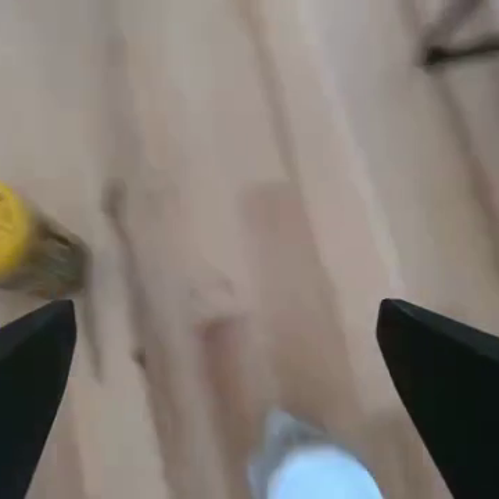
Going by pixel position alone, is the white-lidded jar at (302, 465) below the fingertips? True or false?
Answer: True
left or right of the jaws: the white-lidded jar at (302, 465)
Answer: Right
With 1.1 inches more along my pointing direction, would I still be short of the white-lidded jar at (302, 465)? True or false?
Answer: True
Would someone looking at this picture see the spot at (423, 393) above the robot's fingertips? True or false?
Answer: False
